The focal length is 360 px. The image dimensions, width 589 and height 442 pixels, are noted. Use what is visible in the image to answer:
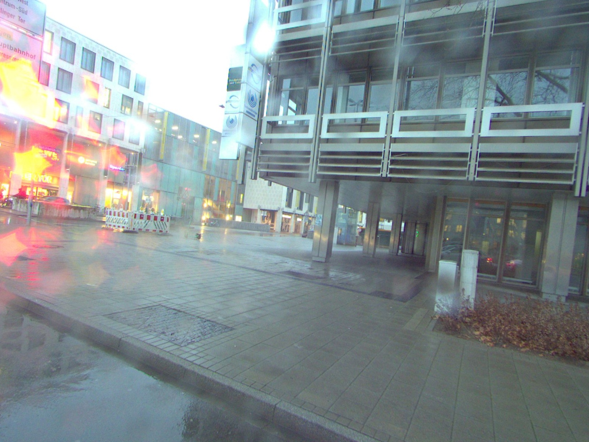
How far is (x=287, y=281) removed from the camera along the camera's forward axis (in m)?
8.94

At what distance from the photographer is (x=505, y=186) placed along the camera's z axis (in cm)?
1132

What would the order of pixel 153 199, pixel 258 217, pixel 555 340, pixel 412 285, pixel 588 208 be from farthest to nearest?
pixel 258 217, pixel 153 199, pixel 588 208, pixel 412 285, pixel 555 340

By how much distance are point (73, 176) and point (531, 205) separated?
51.7 metres

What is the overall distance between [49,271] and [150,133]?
55.6m

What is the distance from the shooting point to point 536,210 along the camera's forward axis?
13829 mm

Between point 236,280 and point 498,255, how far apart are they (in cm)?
1084

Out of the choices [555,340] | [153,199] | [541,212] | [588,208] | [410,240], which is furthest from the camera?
[410,240]

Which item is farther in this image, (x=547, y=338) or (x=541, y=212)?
(x=541, y=212)

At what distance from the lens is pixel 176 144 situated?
62383mm

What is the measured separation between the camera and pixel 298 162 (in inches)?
567

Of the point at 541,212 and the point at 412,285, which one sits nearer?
the point at 412,285

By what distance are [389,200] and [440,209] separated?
13.1 feet

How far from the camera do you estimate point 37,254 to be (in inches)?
347

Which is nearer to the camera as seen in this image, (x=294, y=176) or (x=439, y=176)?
(x=439, y=176)

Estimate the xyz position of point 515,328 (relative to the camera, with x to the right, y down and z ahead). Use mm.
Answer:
(3541, 1668, 5958)

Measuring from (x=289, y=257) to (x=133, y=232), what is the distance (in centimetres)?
907

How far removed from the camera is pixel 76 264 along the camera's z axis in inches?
318

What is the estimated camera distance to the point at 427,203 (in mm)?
18605

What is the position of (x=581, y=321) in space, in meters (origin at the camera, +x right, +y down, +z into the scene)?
(4.82, 1.62, 6.29)

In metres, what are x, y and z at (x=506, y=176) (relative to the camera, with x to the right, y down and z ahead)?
(6.40, -1.30, 11.34)

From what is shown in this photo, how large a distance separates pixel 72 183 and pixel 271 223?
133ft

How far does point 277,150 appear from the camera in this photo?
13.7 metres
